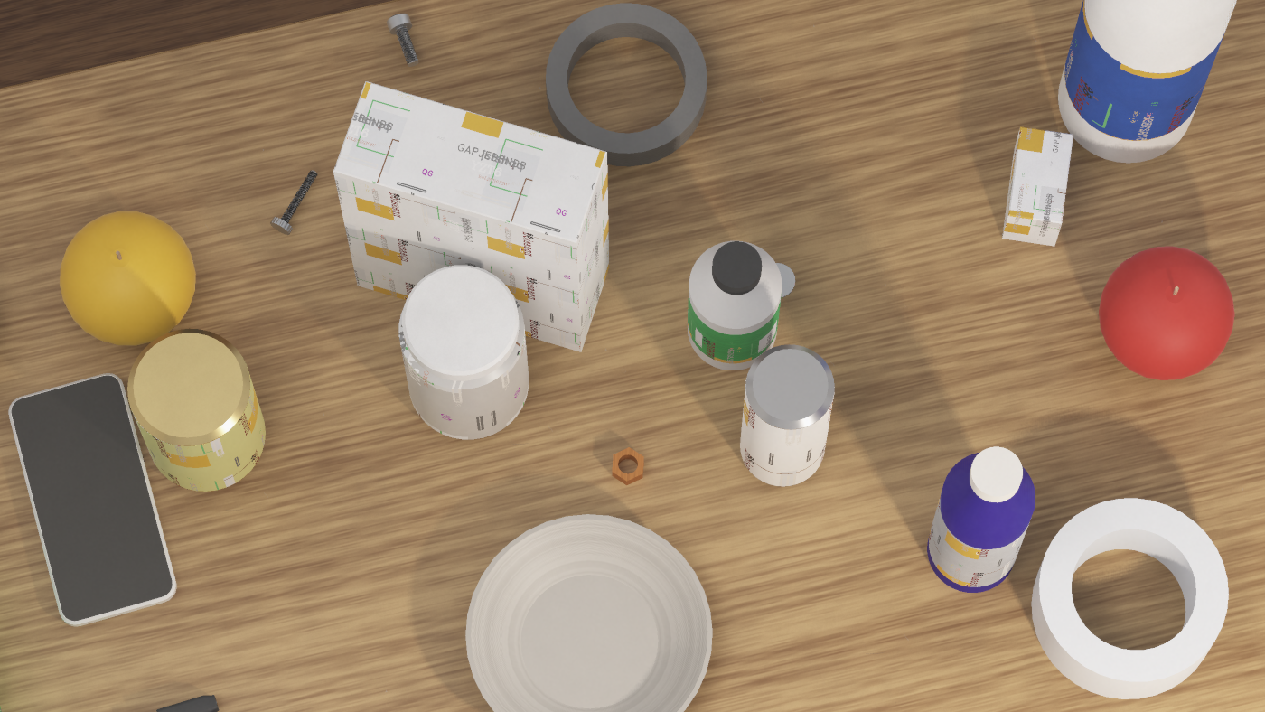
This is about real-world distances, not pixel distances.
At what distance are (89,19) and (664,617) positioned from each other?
1326 mm

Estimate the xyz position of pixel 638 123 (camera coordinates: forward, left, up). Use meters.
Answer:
(2.506, -0.004, 0.150)

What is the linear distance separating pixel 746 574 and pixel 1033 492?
21.0cm

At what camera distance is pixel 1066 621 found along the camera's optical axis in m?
2.357

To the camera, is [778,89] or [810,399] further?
[778,89]

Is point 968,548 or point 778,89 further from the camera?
point 778,89

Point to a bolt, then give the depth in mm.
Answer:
(294,205), 2479 mm

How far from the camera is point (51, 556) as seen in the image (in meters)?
2.410

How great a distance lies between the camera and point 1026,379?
2454 mm

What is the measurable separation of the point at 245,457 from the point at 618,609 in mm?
249

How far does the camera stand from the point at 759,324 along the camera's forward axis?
7.807 feet

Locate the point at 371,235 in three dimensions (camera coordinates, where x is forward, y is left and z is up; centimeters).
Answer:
(236.4, 15.9, 7.3)

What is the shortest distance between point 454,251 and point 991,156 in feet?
1.240

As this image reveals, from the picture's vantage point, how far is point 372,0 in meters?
3.535

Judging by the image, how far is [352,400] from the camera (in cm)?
245.0

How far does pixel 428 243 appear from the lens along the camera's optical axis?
234.5cm

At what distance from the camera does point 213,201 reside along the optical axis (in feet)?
8.169
